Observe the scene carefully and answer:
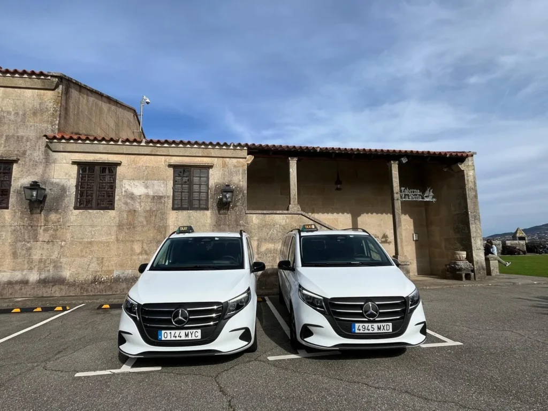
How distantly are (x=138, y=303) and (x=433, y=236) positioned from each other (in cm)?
1308

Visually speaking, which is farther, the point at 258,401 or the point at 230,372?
the point at 230,372

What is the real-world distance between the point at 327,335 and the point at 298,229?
7.78ft

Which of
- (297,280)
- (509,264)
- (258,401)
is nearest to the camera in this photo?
(258,401)

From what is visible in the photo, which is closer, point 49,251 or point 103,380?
point 103,380

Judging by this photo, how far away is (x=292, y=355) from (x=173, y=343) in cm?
164

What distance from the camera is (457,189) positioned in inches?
460

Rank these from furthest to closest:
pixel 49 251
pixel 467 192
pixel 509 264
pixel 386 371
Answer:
pixel 509 264, pixel 467 192, pixel 49 251, pixel 386 371

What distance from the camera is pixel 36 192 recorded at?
8562 millimetres

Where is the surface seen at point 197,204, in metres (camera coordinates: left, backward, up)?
(2.64, -9.65, 0.05)

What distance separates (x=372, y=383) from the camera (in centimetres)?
311

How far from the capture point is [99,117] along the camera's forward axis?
12.5 metres

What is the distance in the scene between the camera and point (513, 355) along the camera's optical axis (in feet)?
12.5

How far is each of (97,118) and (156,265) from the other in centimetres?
1078

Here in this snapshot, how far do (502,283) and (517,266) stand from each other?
8.28 meters

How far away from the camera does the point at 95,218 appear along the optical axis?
9078 millimetres

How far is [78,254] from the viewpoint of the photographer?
8.89m

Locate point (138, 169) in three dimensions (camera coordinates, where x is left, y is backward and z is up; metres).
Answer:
(4.57, -9.50, 1.22)

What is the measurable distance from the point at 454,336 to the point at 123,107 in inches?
645

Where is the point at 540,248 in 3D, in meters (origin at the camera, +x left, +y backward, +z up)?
(-24.83, -26.16, -3.96)

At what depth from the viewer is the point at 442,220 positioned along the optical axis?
12422mm

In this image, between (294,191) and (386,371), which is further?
(294,191)

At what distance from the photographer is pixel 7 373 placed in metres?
3.59
